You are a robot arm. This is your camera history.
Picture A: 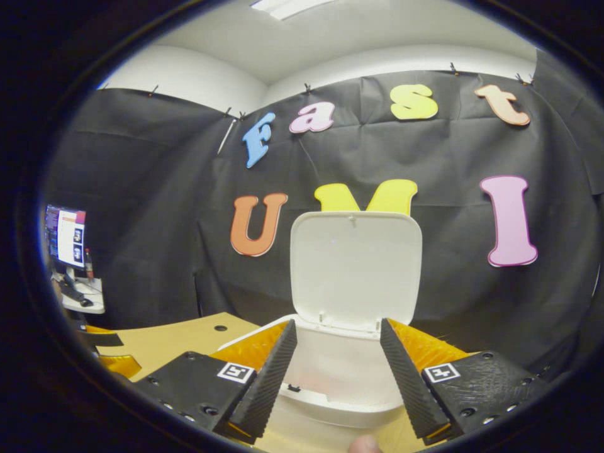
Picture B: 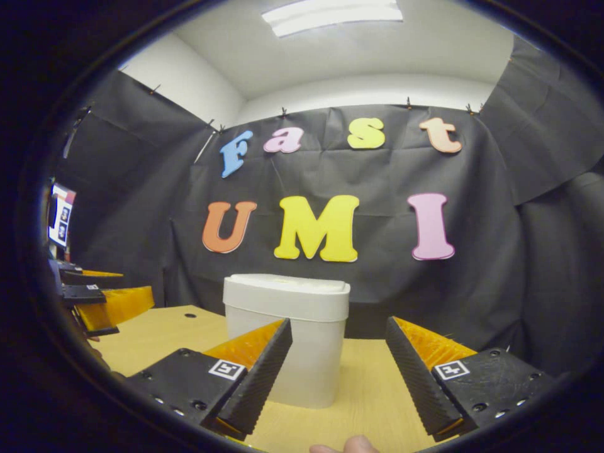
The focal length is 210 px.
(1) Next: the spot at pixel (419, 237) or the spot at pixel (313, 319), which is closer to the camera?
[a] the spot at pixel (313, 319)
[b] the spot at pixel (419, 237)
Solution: [a] the spot at pixel (313, 319)
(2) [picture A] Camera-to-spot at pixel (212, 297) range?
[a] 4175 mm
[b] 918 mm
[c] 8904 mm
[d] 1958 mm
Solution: [b] 918 mm
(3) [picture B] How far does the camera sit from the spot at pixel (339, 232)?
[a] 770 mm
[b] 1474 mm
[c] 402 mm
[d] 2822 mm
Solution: [a] 770 mm
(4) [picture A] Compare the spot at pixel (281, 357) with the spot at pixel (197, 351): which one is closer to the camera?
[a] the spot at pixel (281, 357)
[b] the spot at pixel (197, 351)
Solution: [a] the spot at pixel (281, 357)
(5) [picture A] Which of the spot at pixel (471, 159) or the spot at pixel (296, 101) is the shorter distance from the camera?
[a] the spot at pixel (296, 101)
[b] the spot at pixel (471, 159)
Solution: [b] the spot at pixel (471, 159)
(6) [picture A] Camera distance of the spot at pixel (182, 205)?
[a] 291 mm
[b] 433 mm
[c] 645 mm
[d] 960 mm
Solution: [d] 960 mm
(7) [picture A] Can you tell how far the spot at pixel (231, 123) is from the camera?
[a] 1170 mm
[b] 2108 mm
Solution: [a] 1170 mm
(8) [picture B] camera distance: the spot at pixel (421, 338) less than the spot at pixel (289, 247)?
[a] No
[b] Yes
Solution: [b] Yes
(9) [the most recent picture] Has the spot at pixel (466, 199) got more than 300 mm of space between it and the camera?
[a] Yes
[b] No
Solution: [a] Yes
